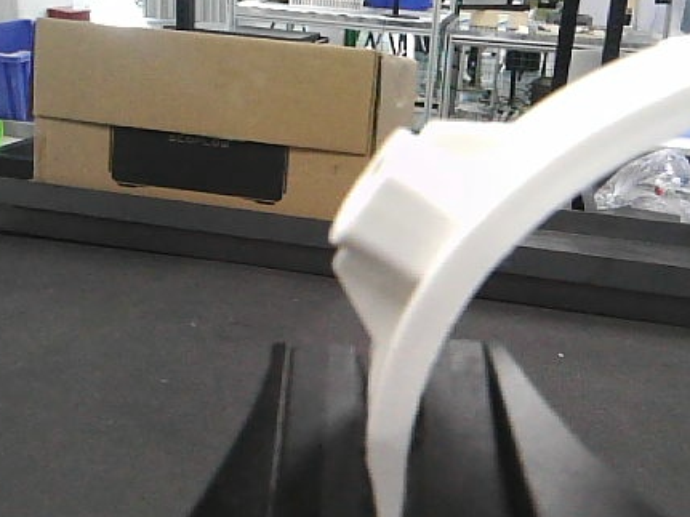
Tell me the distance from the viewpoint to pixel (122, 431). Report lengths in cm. 69.2cm
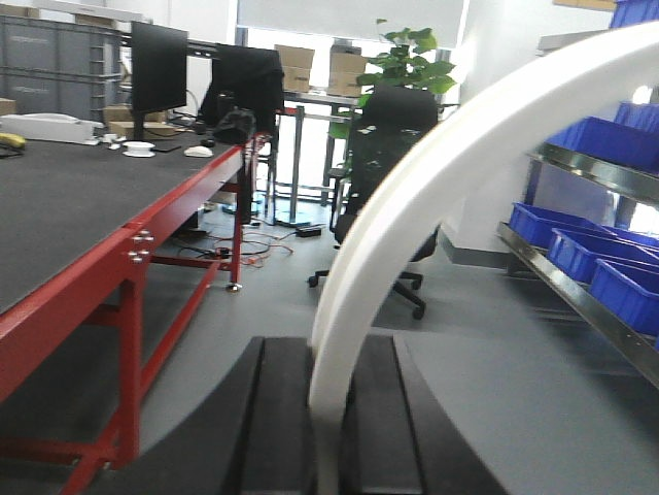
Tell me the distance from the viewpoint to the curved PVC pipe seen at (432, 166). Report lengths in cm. 7.7cm
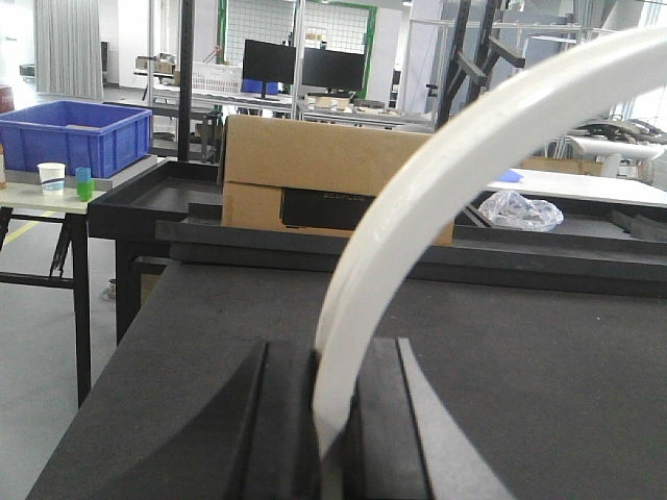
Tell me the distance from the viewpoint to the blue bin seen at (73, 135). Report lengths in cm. 144.1cm
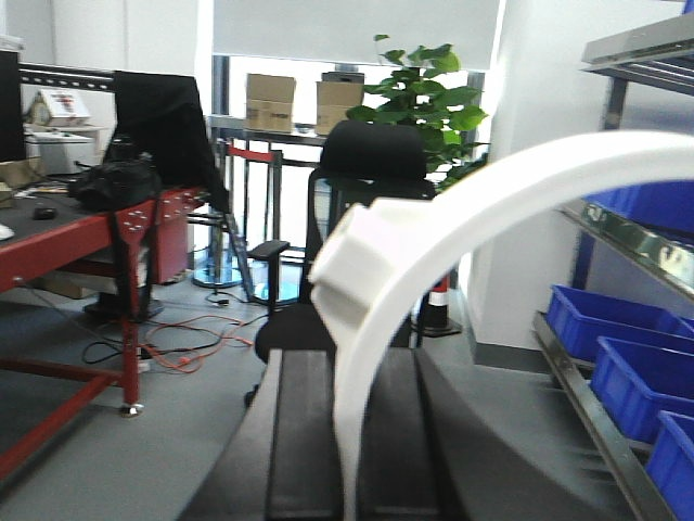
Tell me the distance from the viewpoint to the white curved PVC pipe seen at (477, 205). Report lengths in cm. 8.0cm
